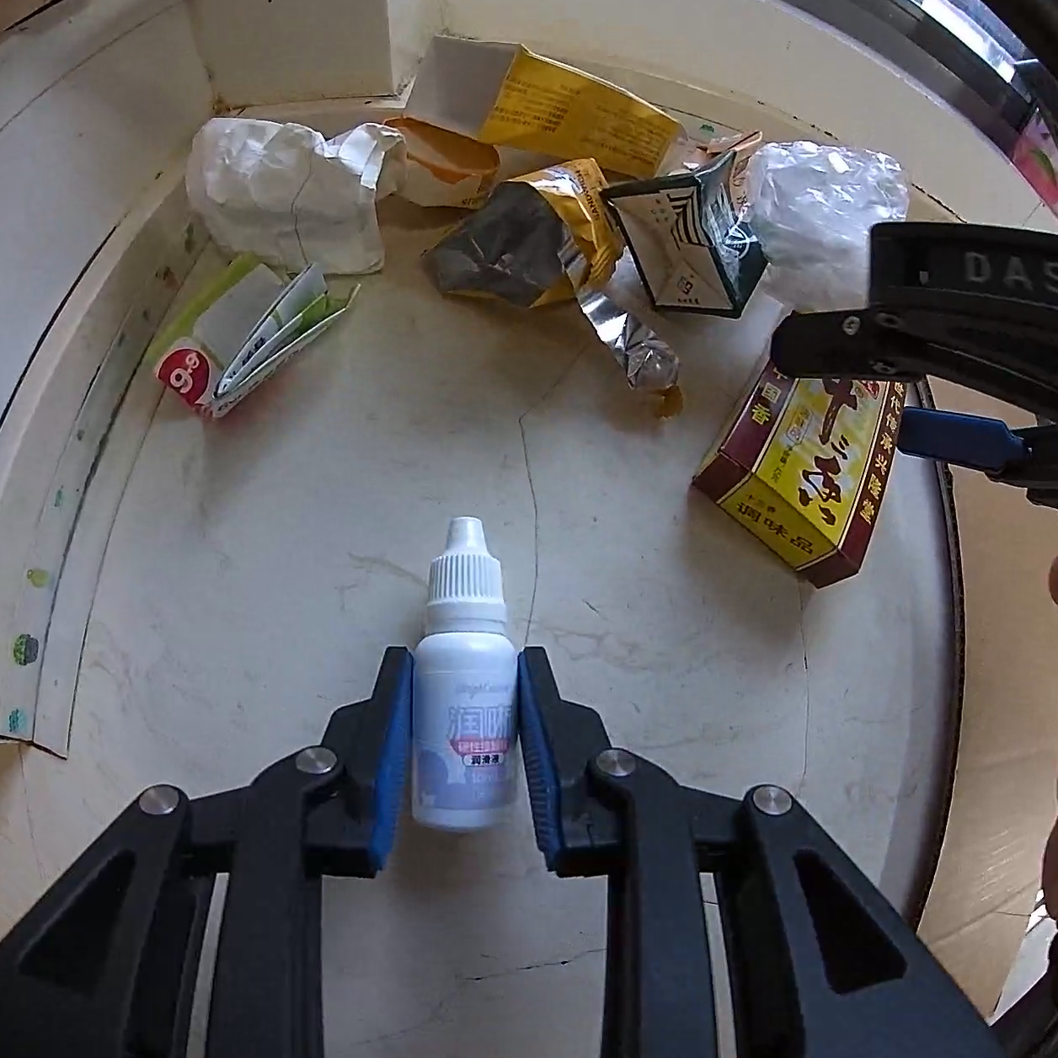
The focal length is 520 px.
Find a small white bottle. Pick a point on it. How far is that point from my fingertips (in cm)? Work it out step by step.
Where the fingertips would meet: pixel (455, 667), depth ~ 13.1 cm
Small white bottle: pixel (465, 733), depth ~ 10.2 cm
Forward = object depth - fingertip depth = 10.2 - 13.1 = -2.9 cm
Right of the fingertips ~ 0.2 cm
Down from the fingertips ~ 0.7 cm
Straight-line distance = sqrt(forward**2 + right**2 + down**2) = sqrt((-2.9)**2 + 0.2**2 + 0.7**2) = 3.0 cm
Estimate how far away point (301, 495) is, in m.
0.150
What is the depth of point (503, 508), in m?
0.149
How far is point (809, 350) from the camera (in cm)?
11.3
